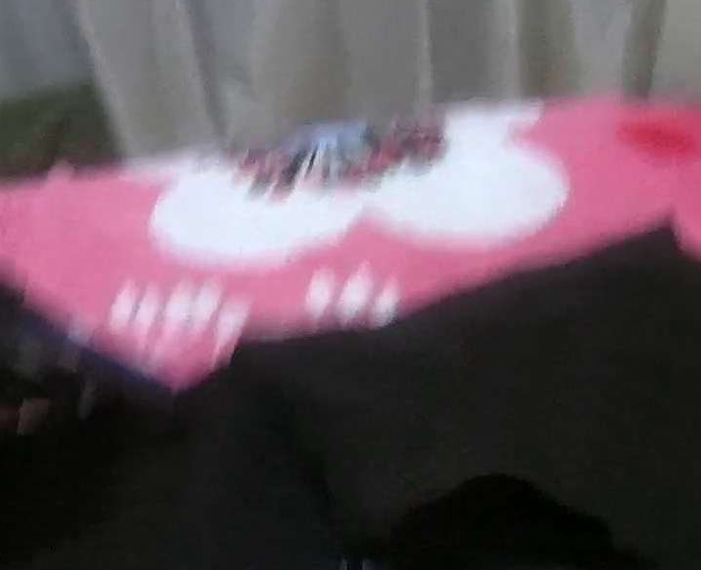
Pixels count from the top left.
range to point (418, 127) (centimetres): 35.4
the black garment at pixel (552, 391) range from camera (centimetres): 20.4
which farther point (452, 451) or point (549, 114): point (549, 114)
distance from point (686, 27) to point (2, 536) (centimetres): 138.1
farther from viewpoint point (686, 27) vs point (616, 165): point (686, 27)
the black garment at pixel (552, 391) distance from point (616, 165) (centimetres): 15.5
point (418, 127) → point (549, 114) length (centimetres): 7.1
